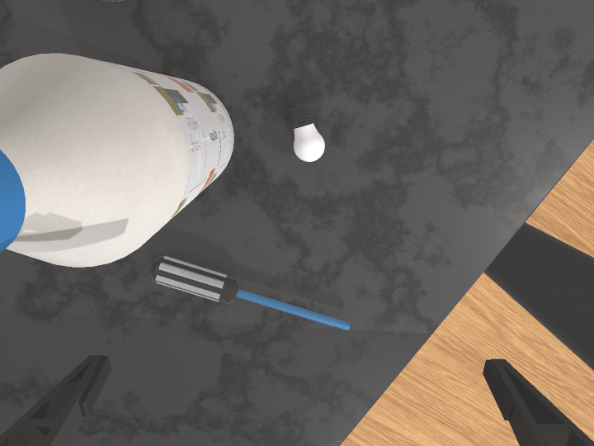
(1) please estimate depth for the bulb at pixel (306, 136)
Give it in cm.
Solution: 27.5cm
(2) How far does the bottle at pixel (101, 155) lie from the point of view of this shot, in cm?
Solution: 12.6cm
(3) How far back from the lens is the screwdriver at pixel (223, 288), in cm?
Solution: 29.9cm
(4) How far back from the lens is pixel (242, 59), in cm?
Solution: 28.1cm
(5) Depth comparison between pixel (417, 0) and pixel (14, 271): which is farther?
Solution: pixel (14, 271)
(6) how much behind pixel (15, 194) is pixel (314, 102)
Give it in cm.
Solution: 18.9cm
